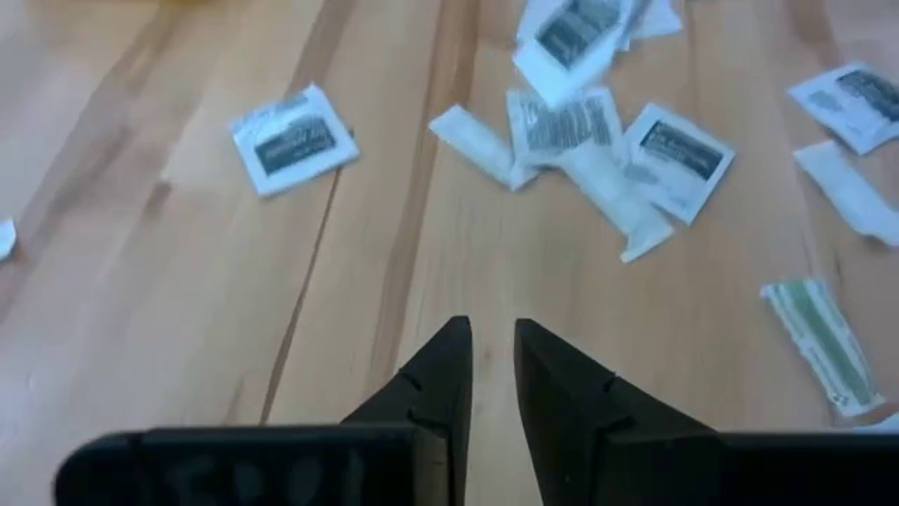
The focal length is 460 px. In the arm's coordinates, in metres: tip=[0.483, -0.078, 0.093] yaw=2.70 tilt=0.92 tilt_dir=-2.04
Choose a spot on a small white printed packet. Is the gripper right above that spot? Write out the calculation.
Small white printed packet: at (457, 127)
Where the gripper would land: (474, 411)
Error right in the image ≈ -0.007 m
Error up in the image ≈ 0.138 m
Image right, in the arm's axes = (cos(yaw), sin(yaw)) = (cos(2.70), sin(2.70)) = (-0.904, 0.427)
Image up, in the arm's axes = (-sin(yaw), cos(yaw)) = (-0.427, -0.904)
Move = error right · image right + error up · image up = -0.007 · (-0.904, 0.427) + 0.138 · (-0.427, -0.904) = (-0.053, -0.128) m
New position = tip + move = (0.483, -0.078) + (-0.053, -0.128) = (0.430, -0.206) m
Length of the move = √((-0.053)² + (-0.128)²) = 0.139 m
Lined up (within 0.02 m)? 0.139 ≥ 0.02, so no
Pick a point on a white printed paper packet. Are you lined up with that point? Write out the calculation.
White printed paper packet: at (295, 142)
Where the gripper would land: (474, 411)
Error right in the image ≈ -0.088 m
Error up in the image ≈ 0.127 m
Image right, in the arm's axes = (cos(yaw), sin(yaw)) = (cos(2.70), sin(2.70)) = (-0.904, 0.427)
Image up, in the arm's axes = (-sin(yaw), cos(yaw)) = (-0.427, -0.904)
Move = error right · image right + error up · image up = -0.088 · (-0.904, 0.427) + 0.127 · (-0.427, -0.904) = (0.025, -0.152) m
New position = tip + move = (0.483, -0.078) + (0.025, -0.152) = (0.508, -0.230) m
Length of the move = √(0.025² + (-0.152)²) = 0.154 m
Lined up (within 0.02 m)? 0.154 ≥ 0.02, so no
